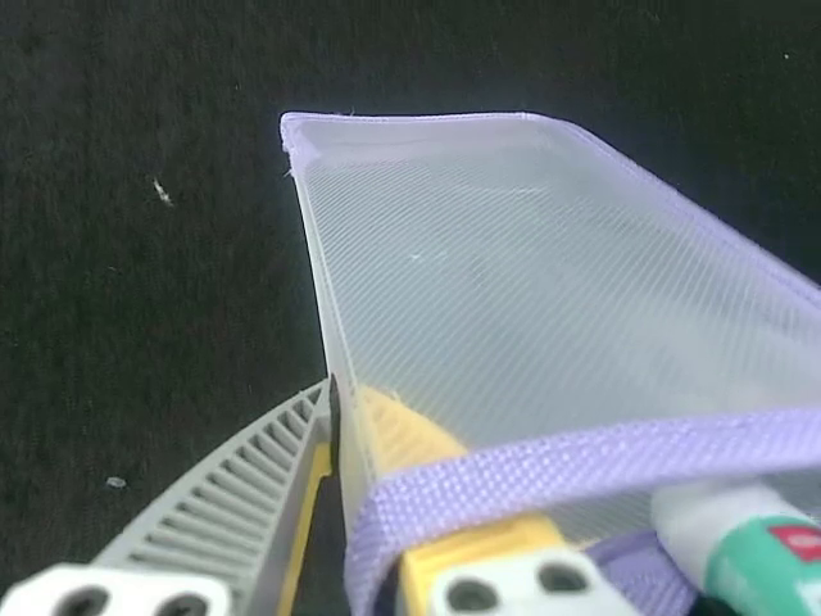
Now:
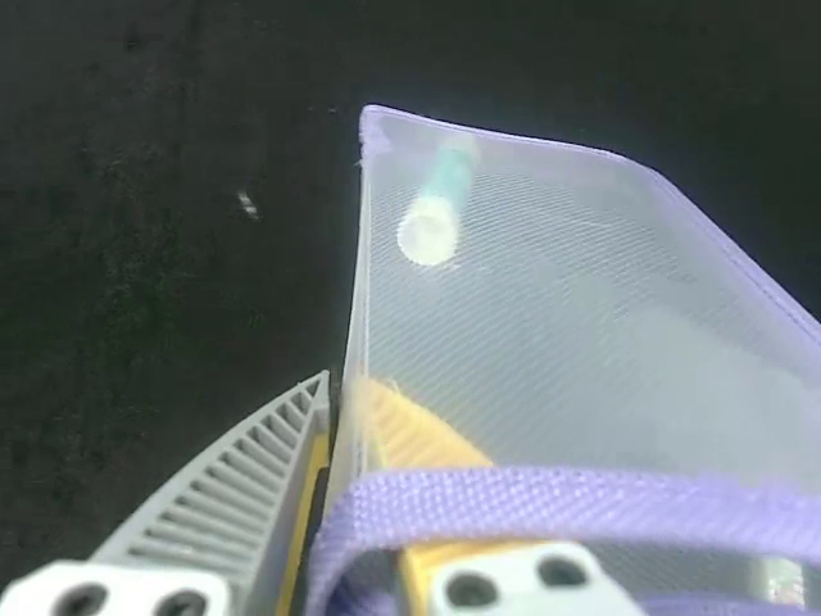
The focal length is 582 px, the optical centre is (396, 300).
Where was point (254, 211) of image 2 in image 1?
[168, 198]
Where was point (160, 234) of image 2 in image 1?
[80, 231]
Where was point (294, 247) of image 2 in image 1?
[214, 229]
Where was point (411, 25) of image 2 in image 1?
out of view
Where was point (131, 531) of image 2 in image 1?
on the gripper
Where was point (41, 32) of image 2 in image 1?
out of view
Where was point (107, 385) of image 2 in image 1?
[44, 386]
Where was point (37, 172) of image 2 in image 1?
out of view
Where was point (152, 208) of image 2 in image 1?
[68, 207]
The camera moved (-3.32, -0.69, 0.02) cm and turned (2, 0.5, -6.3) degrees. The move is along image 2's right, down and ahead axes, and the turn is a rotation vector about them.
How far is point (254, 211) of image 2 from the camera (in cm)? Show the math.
Match in image 1: (168, 198)
Lens distortion: small
Without the rotation = (168, 198) rotated by (-2, -0.5, 6.3) degrees = (175, 194)
Shift in x = 175 - 254 = -79 px
Pixels from centre = 175 - 396 = -221 px
Depth = (focal length × move right - pixels from centre × move ahead) / shift = (582 × (-3.32) - (-221) × 0.02) / (-79) = (-1932.24 - (-4.42)) / (-79) = -1927.82 / (-79) = 24.4 cm
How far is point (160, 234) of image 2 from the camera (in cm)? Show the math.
Match in image 1: (80, 231)
Lens distortion: small
Without the rotation = (80, 231) rotated by (-2, -0.5, 6.3) degrees = (83, 217)
Shift in x = 83 - 160 = -77 px
Pixels from centre = 83 - 396 = -313 px
Depth = (focal length × move right - pixels from centre × move ahead) / shift = (582 × (-3.32) - (-313) × 0.02) / (-77) = (-1932.24 - (-6.26)) / (-77) = -1925.98 / (-77) = 25.0 cm
